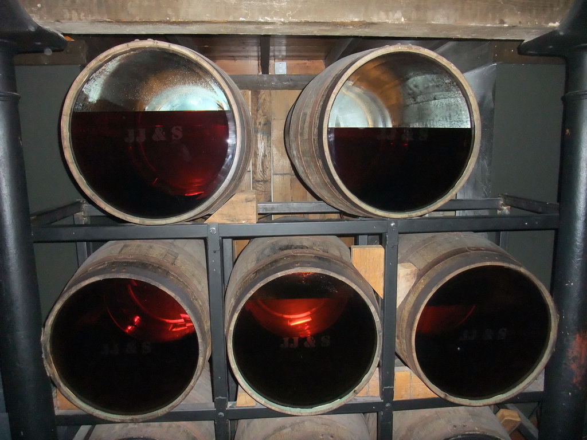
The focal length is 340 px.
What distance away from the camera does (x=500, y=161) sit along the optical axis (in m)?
2.47

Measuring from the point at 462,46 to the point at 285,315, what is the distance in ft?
7.64

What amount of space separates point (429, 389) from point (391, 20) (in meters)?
1.84

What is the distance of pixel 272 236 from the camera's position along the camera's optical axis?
67.1 inches

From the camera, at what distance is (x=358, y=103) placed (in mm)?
1732

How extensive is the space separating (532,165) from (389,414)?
2031 millimetres

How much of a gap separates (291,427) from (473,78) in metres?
2.65

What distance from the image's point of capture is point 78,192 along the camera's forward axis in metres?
2.35

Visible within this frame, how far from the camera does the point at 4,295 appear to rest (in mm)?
1504

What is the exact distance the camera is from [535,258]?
259cm

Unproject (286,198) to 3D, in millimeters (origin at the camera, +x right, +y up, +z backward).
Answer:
(-62, 186, -2932)

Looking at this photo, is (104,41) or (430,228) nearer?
(430,228)

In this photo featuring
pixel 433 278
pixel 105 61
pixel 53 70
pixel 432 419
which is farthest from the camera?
pixel 53 70

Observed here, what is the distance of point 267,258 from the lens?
158cm

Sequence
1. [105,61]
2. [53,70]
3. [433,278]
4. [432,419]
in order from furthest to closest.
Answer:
[53,70]
[432,419]
[433,278]
[105,61]

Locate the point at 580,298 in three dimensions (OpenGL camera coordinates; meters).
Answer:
(1.42, -0.39, -1.68)

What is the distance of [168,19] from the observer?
152 centimetres

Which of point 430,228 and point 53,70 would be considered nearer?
point 430,228

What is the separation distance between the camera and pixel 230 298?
63.1 inches

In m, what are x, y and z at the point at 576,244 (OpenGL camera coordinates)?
(1.38, -0.12, -1.65)

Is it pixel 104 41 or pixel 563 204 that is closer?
pixel 563 204

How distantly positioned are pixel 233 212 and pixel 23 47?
1.24m

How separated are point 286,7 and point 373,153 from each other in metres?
0.78
